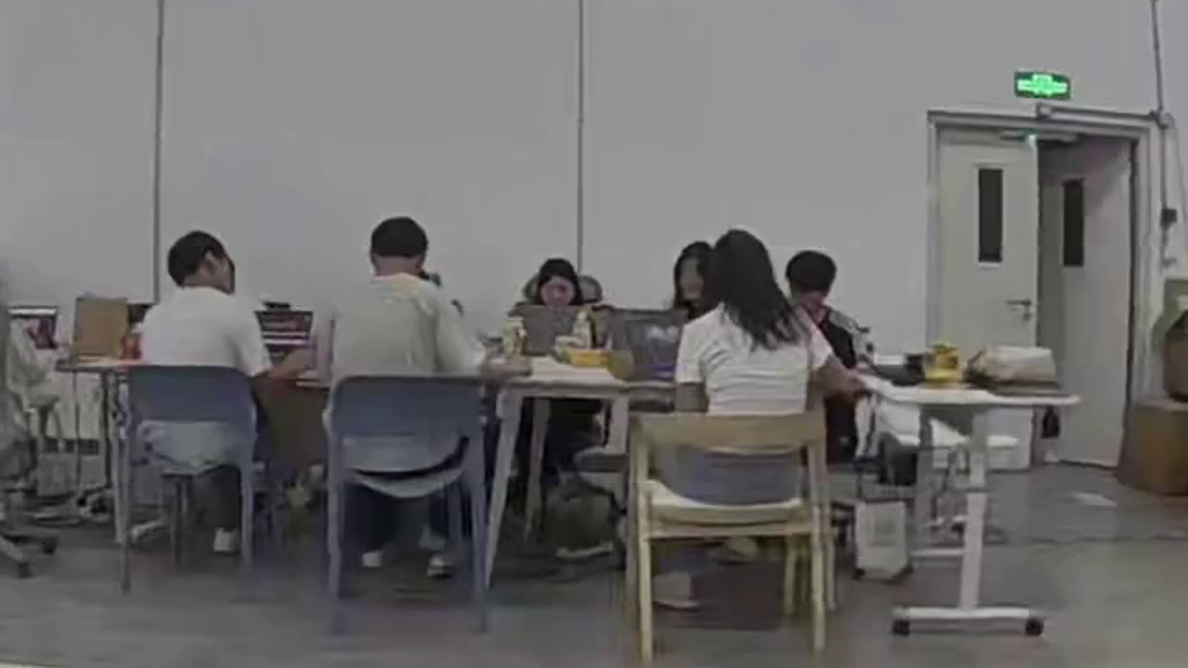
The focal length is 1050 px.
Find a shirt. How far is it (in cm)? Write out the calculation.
Pixel: (744, 380)
Edges: (676, 357), (815, 368)
Apparent size = sqrt((815 - 676)^2 + (368 - 357)^2) = 139 px
Real size ≈ 40.4 cm
Depth = focal length * real size / apparent size = 1050 * 40.4 / 139 = 305.2 cm
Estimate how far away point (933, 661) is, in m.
2.85
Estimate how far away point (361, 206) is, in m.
6.00
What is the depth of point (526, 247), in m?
5.96
